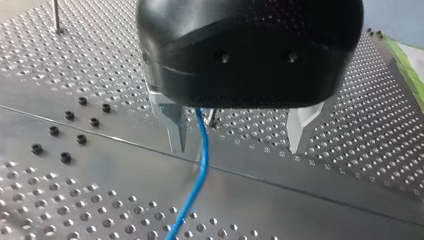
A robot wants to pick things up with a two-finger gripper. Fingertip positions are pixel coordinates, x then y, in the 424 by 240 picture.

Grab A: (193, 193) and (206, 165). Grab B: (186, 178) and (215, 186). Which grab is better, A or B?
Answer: B

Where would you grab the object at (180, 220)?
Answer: [[188, 176], [213, 181]]

